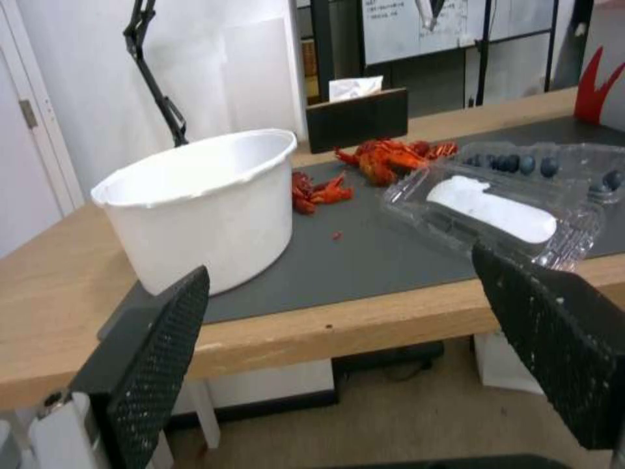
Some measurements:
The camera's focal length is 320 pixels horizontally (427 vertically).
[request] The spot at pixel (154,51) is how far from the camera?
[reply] It's 81 centimetres away.
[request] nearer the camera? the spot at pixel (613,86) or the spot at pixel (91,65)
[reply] The spot at pixel (613,86) is nearer the lens.
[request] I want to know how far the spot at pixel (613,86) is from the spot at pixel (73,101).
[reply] Somewhere around 116 centimetres.
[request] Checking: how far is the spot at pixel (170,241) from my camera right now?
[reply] About 29 centimetres.
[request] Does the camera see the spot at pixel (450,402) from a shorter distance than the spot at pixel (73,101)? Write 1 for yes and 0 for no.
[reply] 0
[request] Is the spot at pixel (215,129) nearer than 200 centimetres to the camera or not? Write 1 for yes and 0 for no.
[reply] 1
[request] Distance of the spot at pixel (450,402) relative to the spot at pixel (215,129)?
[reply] Best guess: 102 centimetres.
